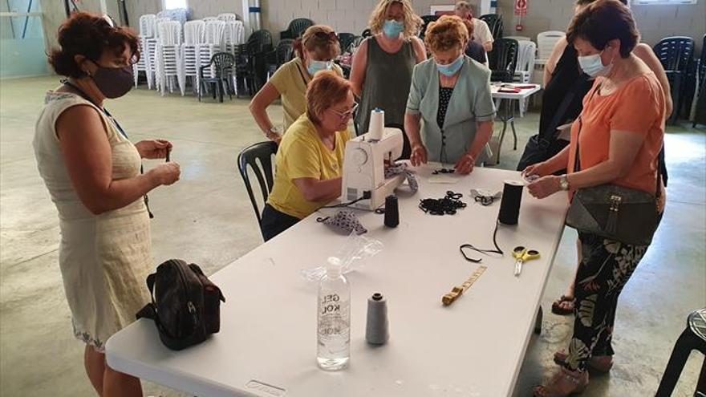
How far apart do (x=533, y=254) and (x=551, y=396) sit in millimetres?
822

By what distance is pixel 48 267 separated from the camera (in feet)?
11.2

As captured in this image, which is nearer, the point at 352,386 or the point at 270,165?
the point at 352,386

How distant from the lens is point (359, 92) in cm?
333

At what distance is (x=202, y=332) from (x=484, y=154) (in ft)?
6.77

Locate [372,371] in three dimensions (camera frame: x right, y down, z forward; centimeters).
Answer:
(4, 36, 111)

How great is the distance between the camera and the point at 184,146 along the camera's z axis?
20.9 ft

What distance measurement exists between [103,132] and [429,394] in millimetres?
1090

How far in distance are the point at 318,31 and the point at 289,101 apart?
0.40 meters

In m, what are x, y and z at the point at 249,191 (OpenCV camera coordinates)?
(-0.46, -0.03, 2.36)

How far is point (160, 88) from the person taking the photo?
34.6 feet

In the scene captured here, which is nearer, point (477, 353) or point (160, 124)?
point (477, 353)

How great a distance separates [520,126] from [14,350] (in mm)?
6282

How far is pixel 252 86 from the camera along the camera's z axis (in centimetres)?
1020

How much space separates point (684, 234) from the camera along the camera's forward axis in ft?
12.4

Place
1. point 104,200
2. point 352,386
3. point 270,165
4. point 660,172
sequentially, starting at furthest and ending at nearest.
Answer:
point 270,165 → point 660,172 → point 104,200 → point 352,386

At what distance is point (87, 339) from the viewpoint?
168 cm

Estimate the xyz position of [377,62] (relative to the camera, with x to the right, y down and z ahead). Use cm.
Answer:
(14, -80, 317)

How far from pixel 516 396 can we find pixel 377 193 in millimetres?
1024

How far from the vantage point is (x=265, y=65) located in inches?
390

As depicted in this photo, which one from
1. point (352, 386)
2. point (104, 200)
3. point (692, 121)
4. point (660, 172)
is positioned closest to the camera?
point (352, 386)

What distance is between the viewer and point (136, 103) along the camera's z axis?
9.36 meters

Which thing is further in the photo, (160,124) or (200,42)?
(200,42)
